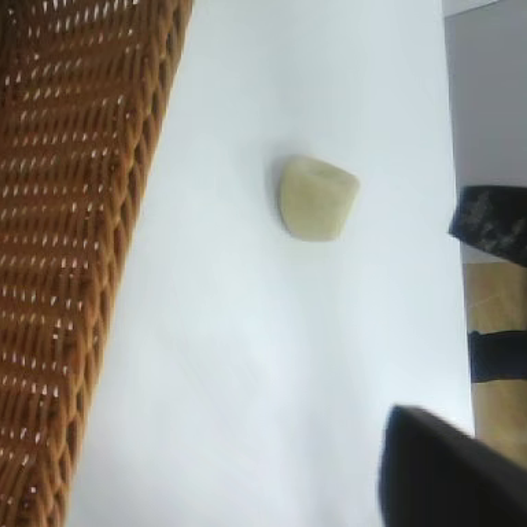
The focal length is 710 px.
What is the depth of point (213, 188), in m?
0.428
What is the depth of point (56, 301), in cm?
25.8
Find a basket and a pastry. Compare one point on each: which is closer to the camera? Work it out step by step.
Basket: pixel (62, 345), depth: about 24.9 cm
Pastry: pixel (317, 199), depth: about 47.8 cm
Depths: 24.9 < 47.8
Closer to the camera: basket
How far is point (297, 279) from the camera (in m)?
0.502
